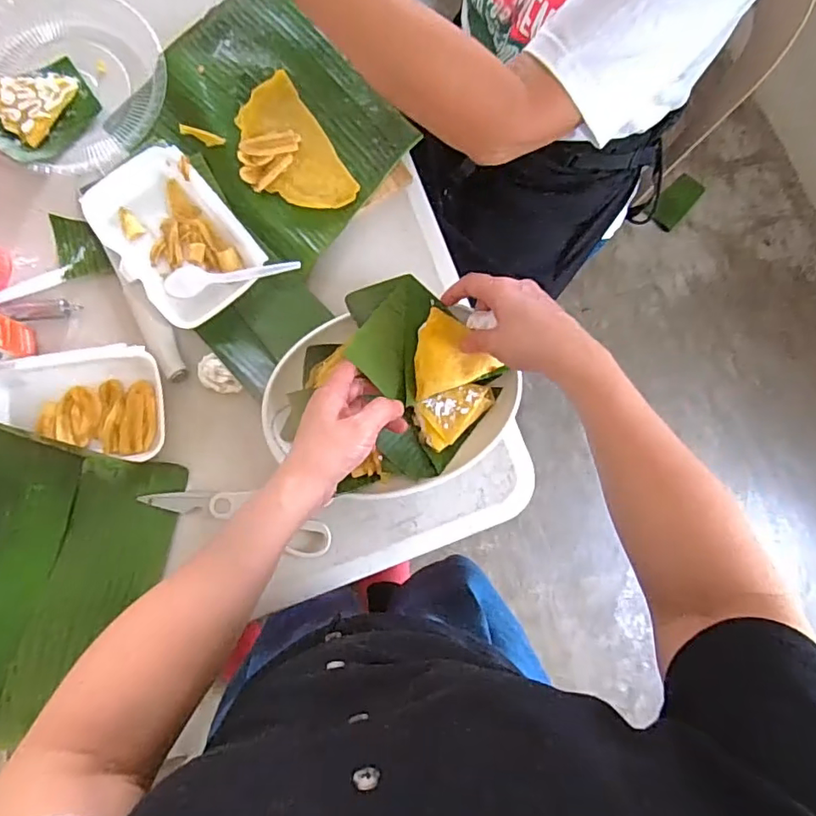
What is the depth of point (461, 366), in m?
0.506
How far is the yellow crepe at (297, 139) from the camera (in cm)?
58.1
